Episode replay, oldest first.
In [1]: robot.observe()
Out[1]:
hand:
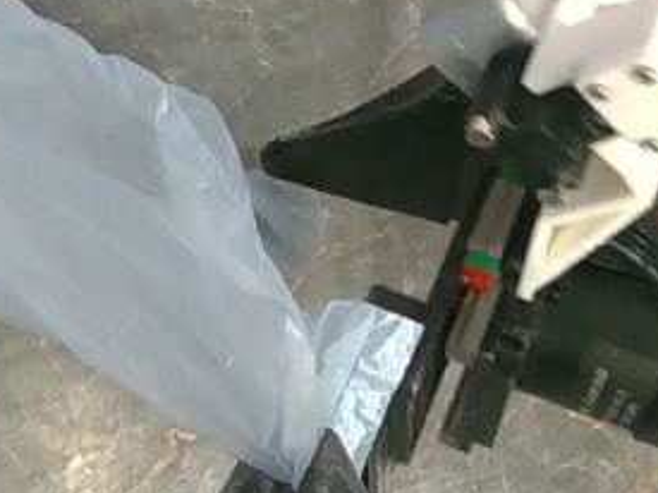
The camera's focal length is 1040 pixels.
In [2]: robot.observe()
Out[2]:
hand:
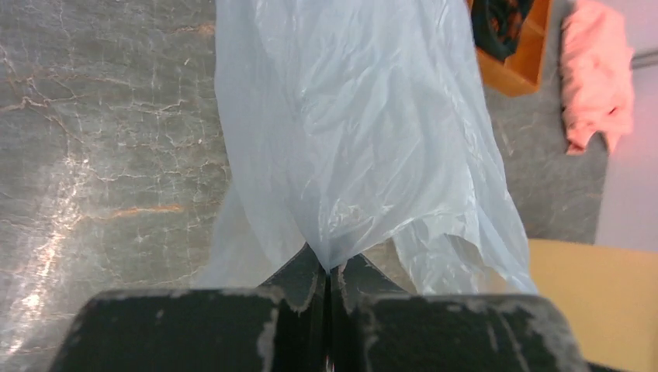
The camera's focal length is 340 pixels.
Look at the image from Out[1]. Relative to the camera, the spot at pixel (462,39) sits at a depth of 18 cm.
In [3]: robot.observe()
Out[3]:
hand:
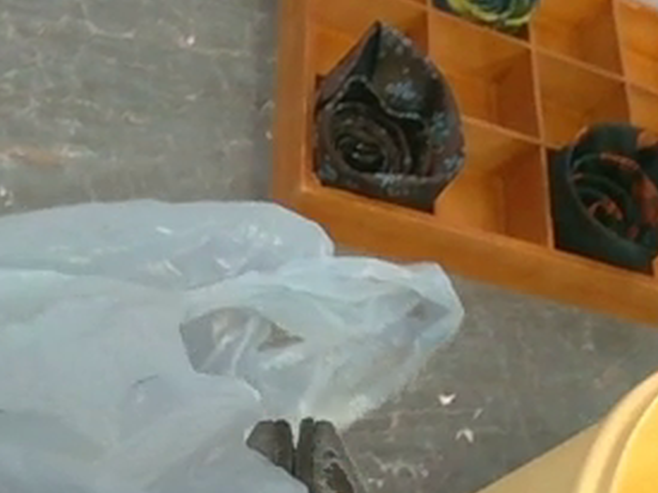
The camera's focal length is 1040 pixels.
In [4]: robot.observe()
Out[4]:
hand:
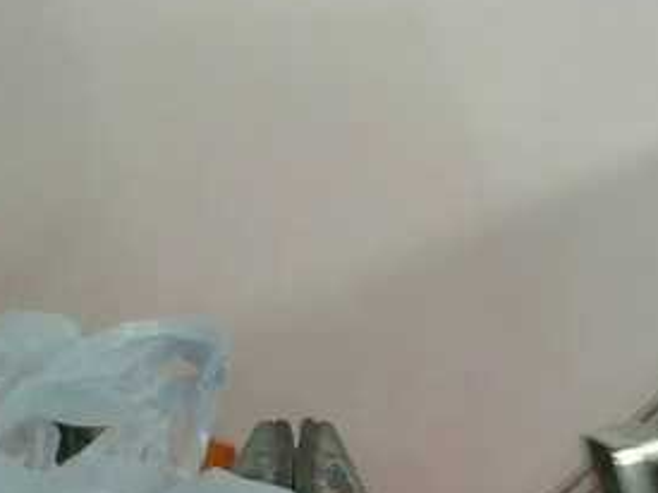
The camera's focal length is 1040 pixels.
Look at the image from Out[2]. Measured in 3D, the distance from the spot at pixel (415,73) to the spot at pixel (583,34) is 56 cm.
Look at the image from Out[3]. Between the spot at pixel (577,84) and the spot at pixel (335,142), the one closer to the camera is the spot at pixel (335,142).
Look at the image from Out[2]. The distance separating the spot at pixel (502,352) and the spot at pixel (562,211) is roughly 75 cm.
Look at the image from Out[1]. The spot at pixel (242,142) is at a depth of 37 cm.
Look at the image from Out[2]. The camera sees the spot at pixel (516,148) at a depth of 56 cm.
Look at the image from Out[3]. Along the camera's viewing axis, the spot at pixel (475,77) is 75 cm out.
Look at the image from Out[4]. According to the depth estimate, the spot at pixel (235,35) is 78 cm from the camera.
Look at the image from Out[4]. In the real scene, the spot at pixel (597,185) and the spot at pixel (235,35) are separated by 37 cm, point to point.
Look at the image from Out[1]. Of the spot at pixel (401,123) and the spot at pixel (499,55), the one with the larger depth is the spot at pixel (401,123).
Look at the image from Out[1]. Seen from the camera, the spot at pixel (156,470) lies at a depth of 35 cm.
